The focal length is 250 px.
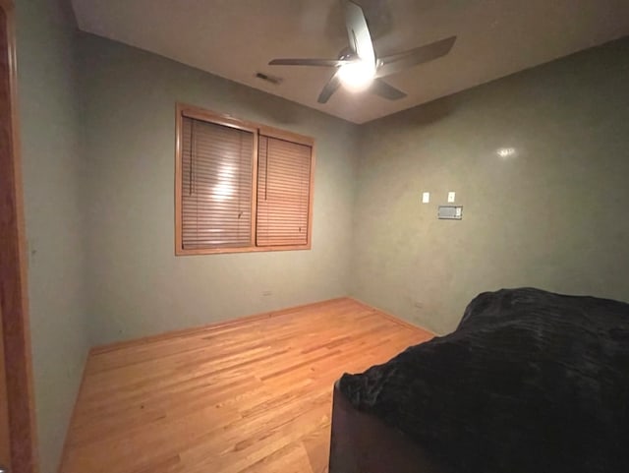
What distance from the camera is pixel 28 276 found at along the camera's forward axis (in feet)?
2.93

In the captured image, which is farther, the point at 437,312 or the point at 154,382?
the point at 437,312

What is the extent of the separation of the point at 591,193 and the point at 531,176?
0.40 meters

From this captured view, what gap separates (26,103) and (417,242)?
3.21 metres

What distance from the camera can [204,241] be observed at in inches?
104

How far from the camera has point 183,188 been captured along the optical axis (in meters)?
2.47

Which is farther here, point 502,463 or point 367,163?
point 367,163

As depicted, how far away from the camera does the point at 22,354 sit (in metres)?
0.82

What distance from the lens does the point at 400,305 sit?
10.5 feet

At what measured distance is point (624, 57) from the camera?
5.73ft

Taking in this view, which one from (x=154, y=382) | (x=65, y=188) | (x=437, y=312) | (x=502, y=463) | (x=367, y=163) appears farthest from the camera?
(x=367, y=163)

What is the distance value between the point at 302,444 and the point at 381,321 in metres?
2.00

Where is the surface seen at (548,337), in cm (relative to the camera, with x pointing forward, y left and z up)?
(102, -96, -42)

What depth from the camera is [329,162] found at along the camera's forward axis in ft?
11.5

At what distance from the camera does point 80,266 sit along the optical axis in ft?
6.03

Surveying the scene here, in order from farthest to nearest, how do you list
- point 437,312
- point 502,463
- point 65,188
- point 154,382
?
point 437,312 → point 154,382 → point 65,188 → point 502,463

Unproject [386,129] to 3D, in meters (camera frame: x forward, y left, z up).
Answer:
(3.37, -0.98, 1.46)

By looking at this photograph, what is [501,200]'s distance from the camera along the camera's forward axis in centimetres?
236

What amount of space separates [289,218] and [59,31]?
7.71 feet

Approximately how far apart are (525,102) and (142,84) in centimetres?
340

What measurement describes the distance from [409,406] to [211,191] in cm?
254

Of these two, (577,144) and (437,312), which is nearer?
(577,144)

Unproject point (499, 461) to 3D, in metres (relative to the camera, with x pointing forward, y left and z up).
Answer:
(0.63, -0.47, -0.58)
